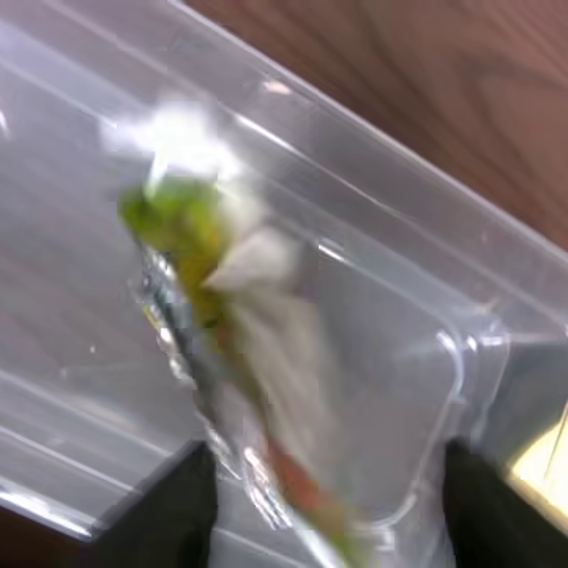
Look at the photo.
The along-axis distance from the fingertips to the blurred green-and-white wrapper located at (209, 284) works out to 131 mm.
Taken left-right from the claw, the blurred green-and-white wrapper located at (209, 284) is located 49 mm to the left.
